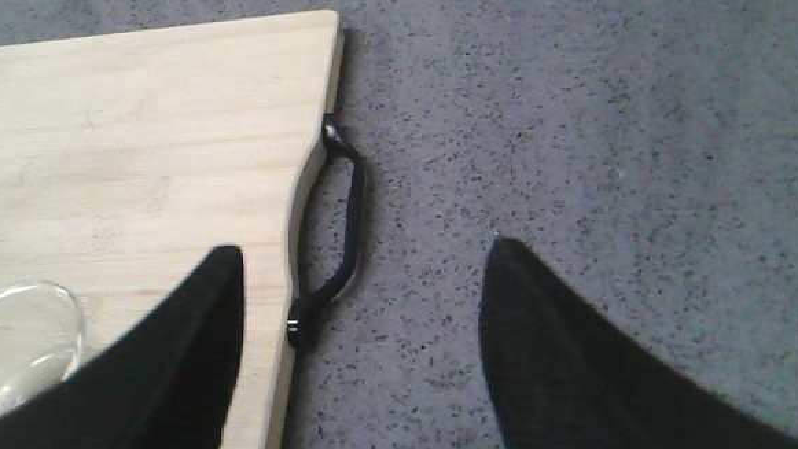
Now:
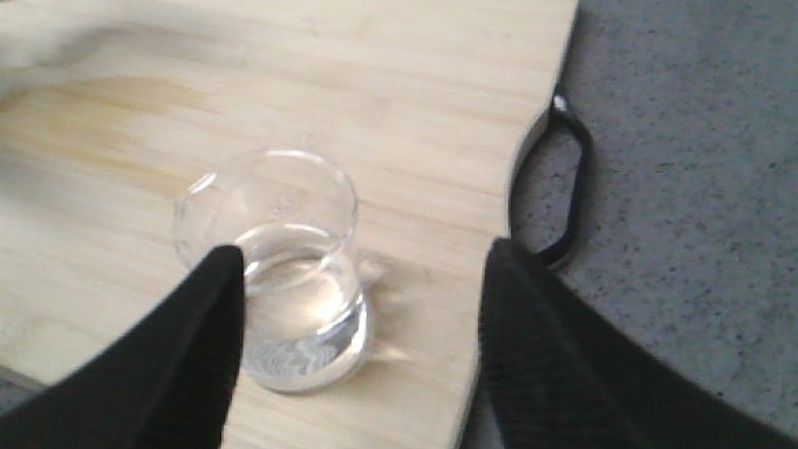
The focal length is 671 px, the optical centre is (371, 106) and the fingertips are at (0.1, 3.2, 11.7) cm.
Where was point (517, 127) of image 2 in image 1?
[292, 168]
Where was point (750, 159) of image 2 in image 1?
[501, 135]
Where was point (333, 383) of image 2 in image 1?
out of view
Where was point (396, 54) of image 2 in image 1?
[173, 125]
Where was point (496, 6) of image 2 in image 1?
[264, 50]
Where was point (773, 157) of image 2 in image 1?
[520, 126]
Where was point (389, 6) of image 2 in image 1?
[162, 76]
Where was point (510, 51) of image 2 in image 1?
[280, 92]
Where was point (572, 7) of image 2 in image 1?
[331, 33]
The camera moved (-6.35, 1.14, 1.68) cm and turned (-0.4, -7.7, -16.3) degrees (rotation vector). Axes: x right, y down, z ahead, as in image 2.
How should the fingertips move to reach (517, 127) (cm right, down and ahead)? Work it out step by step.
Same point in image 1: (292, 168)
Lens distortion: small
Without the rotation = (292, 168) rotated by (0.4, 7.7, 16.3) degrees = (368, 151)
Disparity in x = 368 − 517 = -149 px
Pixels from centre = 368 − 371 = -3 px
Depth = (focal length × move right − pixels from centre × move ahead) / disparity = (671 × (-6.35) − (-3) × 1.68) / (-149) = (-4260.85 − (-5.04)) / (-149) = -4255.81 / (-149) = 28.6 cm
Right of the camera = (x − centre x) × depth / focal length = (517 − 371) × 28.6 / 671 = 6.2 cm
Down from the camera = (y − centre y) × depth / focal length = (127 − 106) × 28.6 / 671 = 0.9 cm
Offset = (right, down, depth) − fingertips = (6.2, 0.9, 28.6) − (0.1, 3.2, 11.7) = (6.1, -2.3, 16.9) cm
Between the fingers? no
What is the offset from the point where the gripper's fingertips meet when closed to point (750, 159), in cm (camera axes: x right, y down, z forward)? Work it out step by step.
Same point in image 1: (501, 135)
Lens distortion: small
Without the rotation = (501, 135) rotated by (0.4, 7.7, 16.3) degrees = (583, 181)
Disparity in x = 583 − 750 = -167 px
Pixels from centre = 583 − 371 = 212 px
Depth = (focal length × move right − pixels from centre × move ahead) / disparity = (671 × (-6.35) − 212 × 1.68) / (-167) = (-4260.85 − 356.16) / (-167) = -4617.01 / (-167) = 27.6 cm
Right of the camera = (x − centre x) × depth / focal length = (750 − 371) × 27.6 / 671 = 15.6 cm
Down from the camera = (y − centre y) × depth / focal length = (159 − 106) × 27.6 / 671 = 2.2 cm
Offset = (right, down, depth) − fingertips = (15.6, 2.2, 27.6) − (0.1, 3.2, 11.7) = (15.5, -1.0, 15.9) cm
Between the fingers? no
